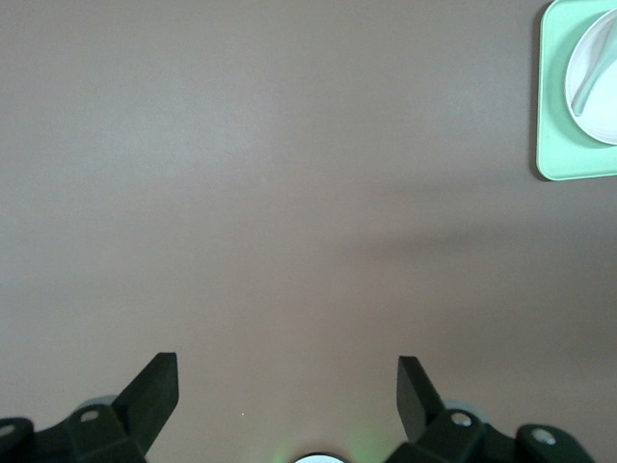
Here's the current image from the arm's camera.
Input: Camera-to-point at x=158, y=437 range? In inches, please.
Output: Around 27.5 inches.
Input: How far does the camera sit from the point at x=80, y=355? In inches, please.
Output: Around 26.2 inches.
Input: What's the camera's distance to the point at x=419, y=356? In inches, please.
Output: Around 26.1 inches.
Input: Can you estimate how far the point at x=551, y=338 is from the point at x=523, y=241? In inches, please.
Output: Around 7.4 inches.
